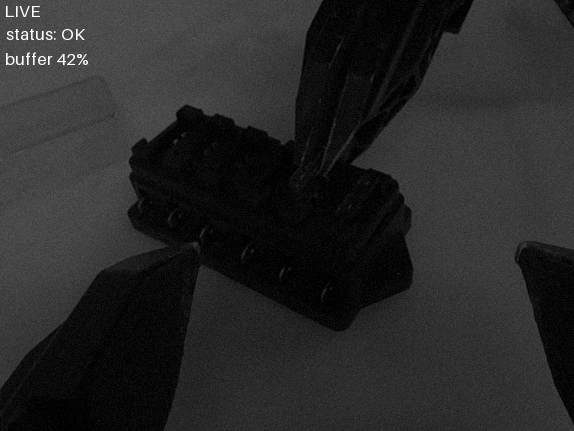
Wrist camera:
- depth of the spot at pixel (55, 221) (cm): 19.0
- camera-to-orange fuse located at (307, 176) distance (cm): 12.9
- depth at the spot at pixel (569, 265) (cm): 8.1
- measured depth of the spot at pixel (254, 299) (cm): 15.4
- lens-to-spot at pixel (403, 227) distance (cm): 15.8
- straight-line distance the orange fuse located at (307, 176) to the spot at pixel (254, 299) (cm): 4.9
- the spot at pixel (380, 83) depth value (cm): 11.7
